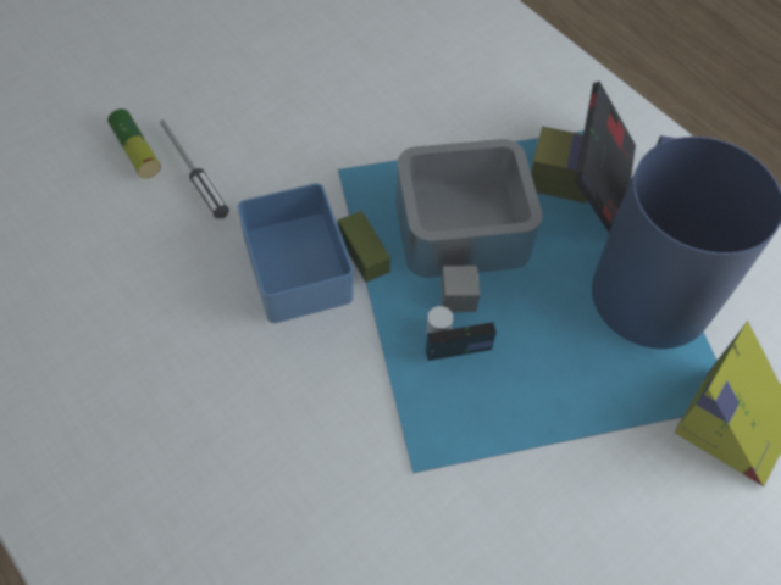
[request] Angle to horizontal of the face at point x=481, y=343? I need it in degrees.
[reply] Approximately 90°.
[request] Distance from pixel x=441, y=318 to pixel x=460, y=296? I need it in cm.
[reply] Approximately 2.5 cm.
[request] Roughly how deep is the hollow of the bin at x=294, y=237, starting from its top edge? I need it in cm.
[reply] Approximately 4.0 cm.
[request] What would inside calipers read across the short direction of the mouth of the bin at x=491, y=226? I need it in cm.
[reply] Approximately 7.8 cm.
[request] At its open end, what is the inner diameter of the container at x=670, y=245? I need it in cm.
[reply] Approximately 9.9 cm.
